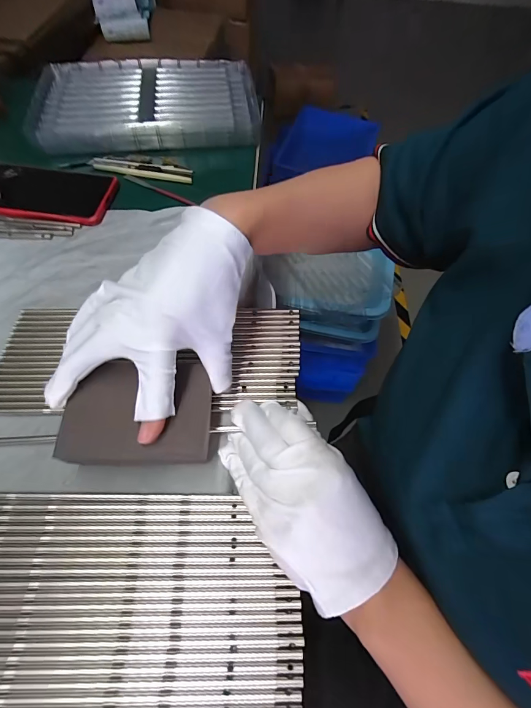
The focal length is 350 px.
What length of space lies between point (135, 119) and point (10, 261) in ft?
0.755

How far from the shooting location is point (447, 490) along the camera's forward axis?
0.657 ft

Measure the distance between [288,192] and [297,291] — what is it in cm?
40.0

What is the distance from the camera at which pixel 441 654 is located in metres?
0.192

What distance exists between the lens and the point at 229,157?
46.3 centimetres

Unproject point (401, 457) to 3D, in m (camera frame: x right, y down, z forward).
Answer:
(0.093, 0.070, 0.235)

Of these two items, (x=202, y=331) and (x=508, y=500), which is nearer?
(x=508, y=500)

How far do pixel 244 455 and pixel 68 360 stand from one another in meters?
0.138

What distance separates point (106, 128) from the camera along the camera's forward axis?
1.375 ft

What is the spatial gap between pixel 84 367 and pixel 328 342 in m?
0.632

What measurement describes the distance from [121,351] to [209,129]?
0.340 m

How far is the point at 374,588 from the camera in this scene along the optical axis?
203 mm

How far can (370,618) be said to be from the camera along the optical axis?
20.3 cm

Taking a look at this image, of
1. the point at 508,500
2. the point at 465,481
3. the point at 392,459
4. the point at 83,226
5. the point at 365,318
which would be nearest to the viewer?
the point at 508,500

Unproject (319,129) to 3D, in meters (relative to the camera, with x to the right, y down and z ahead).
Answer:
(0.204, -0.843, 1.300)

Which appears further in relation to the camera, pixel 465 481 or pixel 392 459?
pixel 392 459

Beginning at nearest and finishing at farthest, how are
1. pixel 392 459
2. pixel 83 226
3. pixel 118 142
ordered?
pixel 392 459
pixel 83 226
pixel 118 142

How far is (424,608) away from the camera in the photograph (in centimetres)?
20.3

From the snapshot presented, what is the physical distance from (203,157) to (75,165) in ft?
0.512

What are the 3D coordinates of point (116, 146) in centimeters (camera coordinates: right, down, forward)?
(-18.4, -25.6, 42.9)

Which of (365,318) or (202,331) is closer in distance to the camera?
(202,331)

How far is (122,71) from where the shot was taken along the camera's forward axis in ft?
1.559

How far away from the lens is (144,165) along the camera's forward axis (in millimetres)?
421
